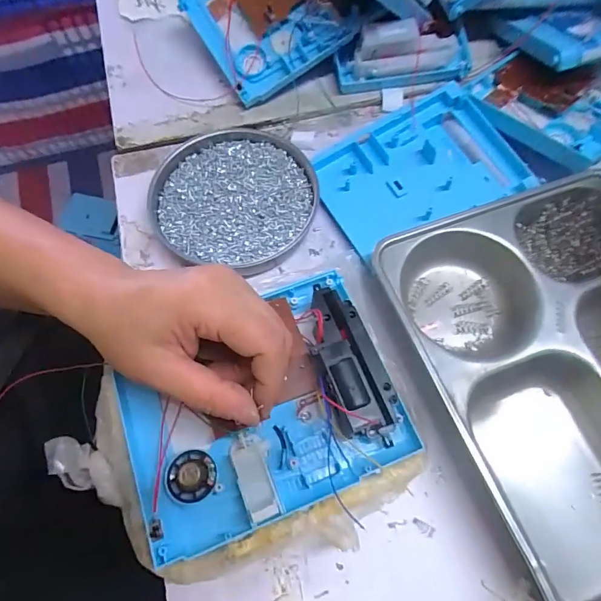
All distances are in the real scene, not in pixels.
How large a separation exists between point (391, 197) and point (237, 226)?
13.4 cm

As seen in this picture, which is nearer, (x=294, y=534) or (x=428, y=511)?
(x=294, y=534)

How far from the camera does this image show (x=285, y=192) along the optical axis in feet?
1.177

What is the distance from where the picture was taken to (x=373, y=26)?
38.3 centimetres

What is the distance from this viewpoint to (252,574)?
259 mm

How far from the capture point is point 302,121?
1.314 feet

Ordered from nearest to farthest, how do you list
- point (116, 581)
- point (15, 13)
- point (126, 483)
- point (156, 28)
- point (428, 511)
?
point (126, 483) → point (428, 511) → point (116, 581) → point (156, 28) → point (15, 13)

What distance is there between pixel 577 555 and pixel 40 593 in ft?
1.318

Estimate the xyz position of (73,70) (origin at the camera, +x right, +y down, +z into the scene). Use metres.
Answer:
(-0.555, -0.561, 1.018)

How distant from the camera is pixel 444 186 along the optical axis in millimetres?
355

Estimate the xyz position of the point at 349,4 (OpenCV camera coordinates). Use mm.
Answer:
(44, -266, 376)

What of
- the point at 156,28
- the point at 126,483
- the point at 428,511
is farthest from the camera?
the point at 156,28

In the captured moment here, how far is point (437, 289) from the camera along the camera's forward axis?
0.330 meters

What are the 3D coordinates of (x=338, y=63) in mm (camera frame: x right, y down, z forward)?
(37, -229, 403)

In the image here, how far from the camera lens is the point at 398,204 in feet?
1.166

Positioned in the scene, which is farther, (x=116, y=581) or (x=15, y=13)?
(x=15, y=13)

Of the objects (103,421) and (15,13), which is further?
(15,13)

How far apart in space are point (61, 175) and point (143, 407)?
3.981 ft

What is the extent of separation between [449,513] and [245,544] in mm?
136

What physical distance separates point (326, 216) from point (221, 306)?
176 mm

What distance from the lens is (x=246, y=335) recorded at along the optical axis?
8.09 inches

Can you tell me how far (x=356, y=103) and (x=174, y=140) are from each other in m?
0.178

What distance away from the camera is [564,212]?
33.6 centimetres
